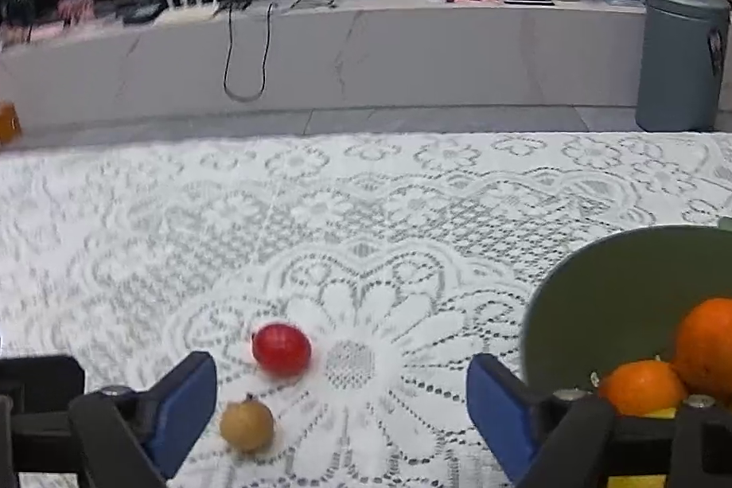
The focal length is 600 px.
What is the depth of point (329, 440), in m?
0.285
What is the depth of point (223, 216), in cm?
48.6
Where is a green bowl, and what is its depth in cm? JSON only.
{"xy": [613, 302], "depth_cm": 27.6}
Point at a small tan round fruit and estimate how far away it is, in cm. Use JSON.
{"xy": [247, 424], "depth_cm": 27.2}
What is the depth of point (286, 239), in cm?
44.8
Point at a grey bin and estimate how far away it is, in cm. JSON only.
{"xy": [684, 33], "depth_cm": 132.6}
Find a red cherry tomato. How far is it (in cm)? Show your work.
Pixel: (282, 349)
Edge pixels: (252, 350), (311, 350)
Size in the image = 311 - 252 = 59 px
True size ≈ 3.3 cm
Distance from the camera = focal length · true size / size in the image = 600 · 3.3 / 59 = 33.6 cm
